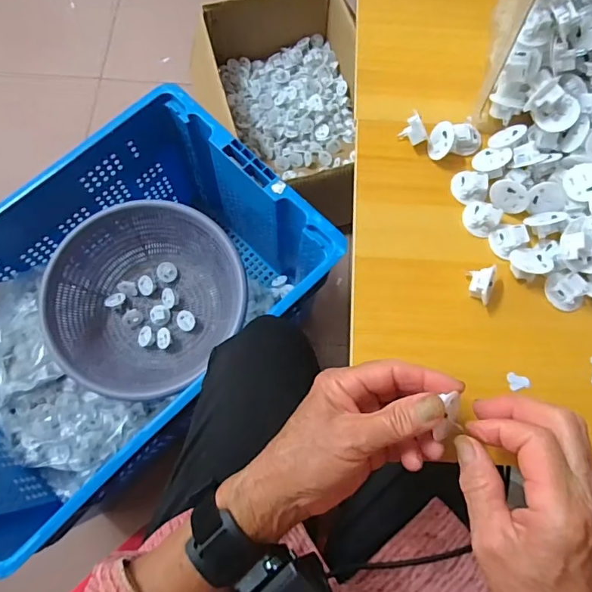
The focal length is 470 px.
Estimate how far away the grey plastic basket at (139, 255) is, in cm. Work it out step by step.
Opposite edges: (39, 299), (247, 299)
Real size ~ 33.1 cm
Size in pixels = 247 - 39 = 208 px
Distance = focal length * real size / size in pixels = 470 * 33.1 / 208 = 74.8 cm
